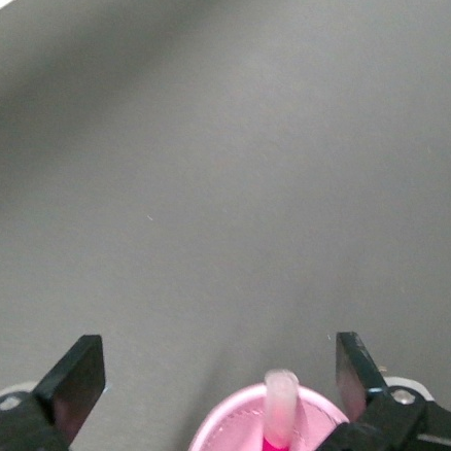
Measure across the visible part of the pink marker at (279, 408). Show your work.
Physical size ≈ 2.0 cm
Edges: (263, 408), (295, 409)
Apparent size = √((295 − 263)² + (409 − 408)²) = 32 px
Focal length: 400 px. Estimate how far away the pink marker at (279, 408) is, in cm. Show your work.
Depth = focal length × physical size / apparent size = 400 × 2.0 / 32 = 25.0 cm
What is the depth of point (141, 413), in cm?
26.7
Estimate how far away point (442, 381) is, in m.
0.300
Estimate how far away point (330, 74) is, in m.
0.467
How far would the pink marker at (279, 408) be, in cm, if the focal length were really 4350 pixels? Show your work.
Depth = focal length × physical size / apparent size = 4350 × 2.0 / 32 = 271.9 cm
